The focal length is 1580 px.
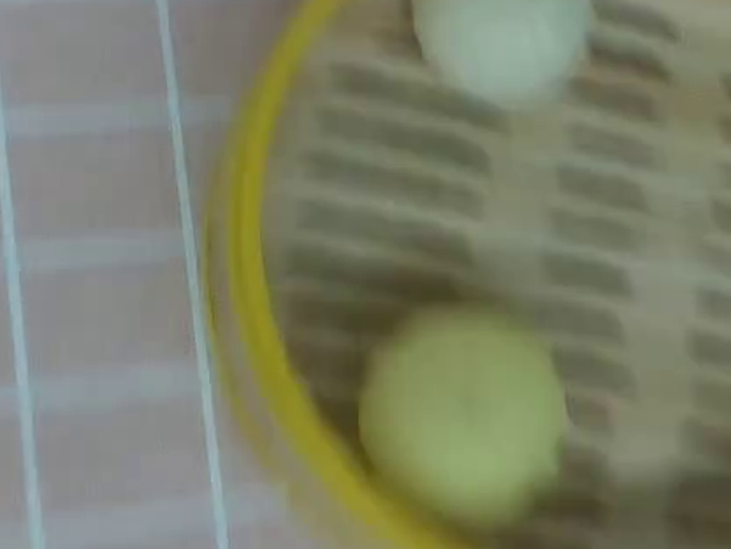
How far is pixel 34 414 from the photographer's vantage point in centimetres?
44.9

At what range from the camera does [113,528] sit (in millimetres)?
448

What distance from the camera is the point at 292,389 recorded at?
38.9 centimetres

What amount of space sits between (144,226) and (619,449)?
5.90 inches

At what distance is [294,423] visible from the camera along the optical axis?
388mm

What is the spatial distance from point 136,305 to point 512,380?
0.381 feet

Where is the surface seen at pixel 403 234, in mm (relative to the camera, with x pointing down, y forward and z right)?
(-11, 454, 11)

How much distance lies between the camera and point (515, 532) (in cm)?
42.2

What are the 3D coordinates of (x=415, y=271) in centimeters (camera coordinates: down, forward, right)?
(-0.1, 45.2, 1.4)

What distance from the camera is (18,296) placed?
0.453m

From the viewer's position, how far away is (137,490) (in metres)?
0.451

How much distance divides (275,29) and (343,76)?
0.150 feet

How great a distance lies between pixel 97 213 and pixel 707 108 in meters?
0.180

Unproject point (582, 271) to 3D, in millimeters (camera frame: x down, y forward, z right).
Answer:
(-1, 458, 63)

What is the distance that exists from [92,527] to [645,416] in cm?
15.7

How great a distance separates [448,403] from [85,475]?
0.367 feet

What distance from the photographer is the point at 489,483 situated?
1.324ft

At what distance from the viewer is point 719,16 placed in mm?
464
